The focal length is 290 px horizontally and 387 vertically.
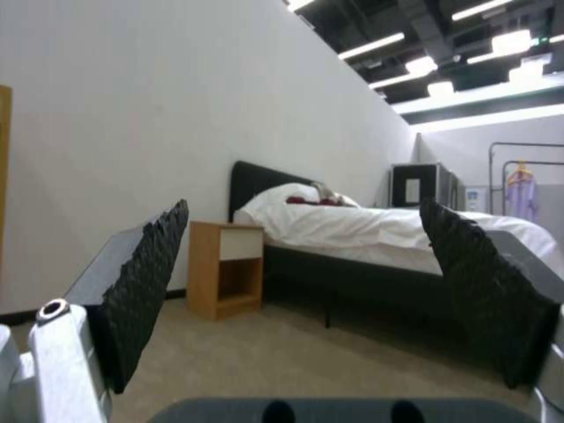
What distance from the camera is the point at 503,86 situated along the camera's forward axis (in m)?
5.526

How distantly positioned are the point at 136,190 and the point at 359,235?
138.7 cm

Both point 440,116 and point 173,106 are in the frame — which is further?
point 440,116

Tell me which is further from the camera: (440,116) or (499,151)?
(440,116)

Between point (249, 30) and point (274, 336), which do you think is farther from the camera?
point (249, 30)

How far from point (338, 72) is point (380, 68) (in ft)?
12.173

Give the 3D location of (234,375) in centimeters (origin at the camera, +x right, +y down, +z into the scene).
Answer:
(-19.2, 48.8, 113.6)

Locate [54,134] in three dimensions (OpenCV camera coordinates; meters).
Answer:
(-1.207, -0.308, 1.503)

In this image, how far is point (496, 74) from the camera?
5.796 meters

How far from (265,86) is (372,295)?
171.1 cm

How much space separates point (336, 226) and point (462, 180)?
155.95 inches

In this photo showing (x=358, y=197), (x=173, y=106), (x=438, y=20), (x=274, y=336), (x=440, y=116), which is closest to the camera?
(x=274, y=336)

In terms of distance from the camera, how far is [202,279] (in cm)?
175.2

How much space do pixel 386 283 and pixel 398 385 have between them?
0.417 metres

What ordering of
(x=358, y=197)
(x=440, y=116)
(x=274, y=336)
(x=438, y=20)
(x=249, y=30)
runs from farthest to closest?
(x=440, y=116)
(x=438, y=20)
(x=358, y=197)
(x=249, y=30)
(x=274, y=336)

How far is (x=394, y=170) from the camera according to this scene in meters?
4.352

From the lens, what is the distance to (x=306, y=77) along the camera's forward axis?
3.007 metres

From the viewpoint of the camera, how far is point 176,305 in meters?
1.900

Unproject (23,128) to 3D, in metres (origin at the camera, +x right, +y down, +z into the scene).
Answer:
(-1.285, -0.308, 1.410)

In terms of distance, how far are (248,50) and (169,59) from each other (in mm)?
734

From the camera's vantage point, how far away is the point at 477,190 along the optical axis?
440.7 cm

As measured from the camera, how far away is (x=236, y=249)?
1.774 m

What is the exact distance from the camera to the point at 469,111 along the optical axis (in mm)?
5831
